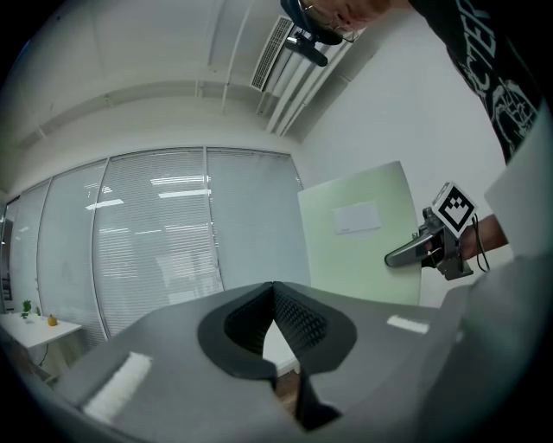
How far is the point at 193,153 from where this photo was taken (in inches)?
43.22

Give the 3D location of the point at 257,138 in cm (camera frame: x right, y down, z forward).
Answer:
(-25.8, -108.3, 151.5)

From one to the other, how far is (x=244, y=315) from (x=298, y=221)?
135.3 centimetres

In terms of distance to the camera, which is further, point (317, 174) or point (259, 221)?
point (317, 174)

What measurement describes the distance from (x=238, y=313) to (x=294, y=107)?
203.3cm

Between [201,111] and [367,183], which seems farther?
[201,111]

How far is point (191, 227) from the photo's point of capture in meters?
0.927

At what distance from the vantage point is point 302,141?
1845 millimetres

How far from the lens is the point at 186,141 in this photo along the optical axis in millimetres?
1086

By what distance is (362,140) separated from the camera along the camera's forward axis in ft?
3.672

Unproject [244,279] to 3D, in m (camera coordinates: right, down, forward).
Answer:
(-0.259, 0.475, 0.988)

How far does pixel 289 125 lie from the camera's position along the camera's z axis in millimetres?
1630

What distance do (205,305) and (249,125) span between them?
2036mm

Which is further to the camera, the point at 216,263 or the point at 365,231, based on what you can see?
the point at 216,263

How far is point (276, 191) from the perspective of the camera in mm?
1385

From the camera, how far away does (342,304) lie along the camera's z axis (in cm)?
6.7

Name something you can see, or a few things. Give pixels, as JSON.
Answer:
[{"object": "glass wall", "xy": [155, 251]}]
